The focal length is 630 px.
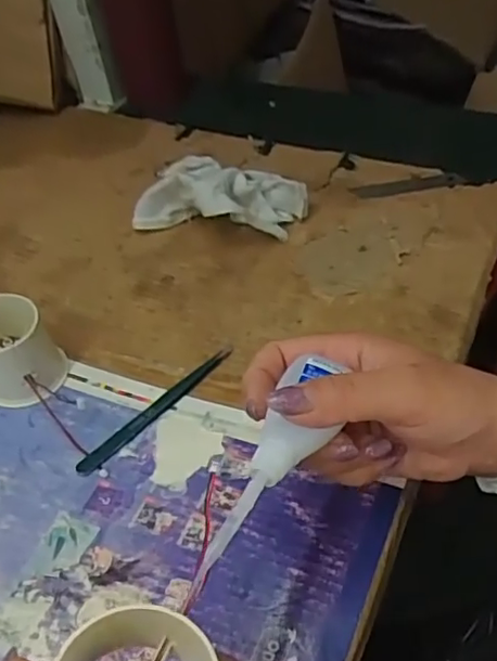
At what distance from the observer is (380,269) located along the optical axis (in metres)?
0.49

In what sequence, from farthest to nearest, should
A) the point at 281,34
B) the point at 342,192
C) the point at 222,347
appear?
1. the point at 281,34
2. the point at 342,192
3. the point at 222,347

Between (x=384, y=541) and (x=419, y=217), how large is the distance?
0.29m

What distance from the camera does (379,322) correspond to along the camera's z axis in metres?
0.44

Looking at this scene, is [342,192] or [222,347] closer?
[222,347]

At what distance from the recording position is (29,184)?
0.59 m

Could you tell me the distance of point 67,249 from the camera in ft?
1.73

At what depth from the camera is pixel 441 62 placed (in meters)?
1.26

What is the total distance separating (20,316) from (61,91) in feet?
1.19

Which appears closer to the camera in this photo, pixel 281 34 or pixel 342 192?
pixel 342 192

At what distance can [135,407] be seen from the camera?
1.350ft

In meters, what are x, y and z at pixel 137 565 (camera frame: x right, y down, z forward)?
(-0.060, 0.129, 0.329)

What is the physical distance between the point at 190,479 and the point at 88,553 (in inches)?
2.77

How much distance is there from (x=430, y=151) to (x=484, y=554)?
40.3 cm

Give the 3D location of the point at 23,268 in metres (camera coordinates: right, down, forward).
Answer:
(-0.172, -0.042, 0.513)

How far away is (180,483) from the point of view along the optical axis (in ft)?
1.20

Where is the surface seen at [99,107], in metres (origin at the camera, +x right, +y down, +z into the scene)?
(-0.149, -0.217, 0.703)

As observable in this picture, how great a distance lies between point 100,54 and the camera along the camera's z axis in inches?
26.51

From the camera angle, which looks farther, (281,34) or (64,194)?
(281,34)

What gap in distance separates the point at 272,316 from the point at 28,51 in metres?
0.40

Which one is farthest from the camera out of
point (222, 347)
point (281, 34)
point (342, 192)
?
point (281, 34)

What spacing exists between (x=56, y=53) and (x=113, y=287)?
0.997ft

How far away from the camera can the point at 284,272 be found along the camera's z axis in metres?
0.49
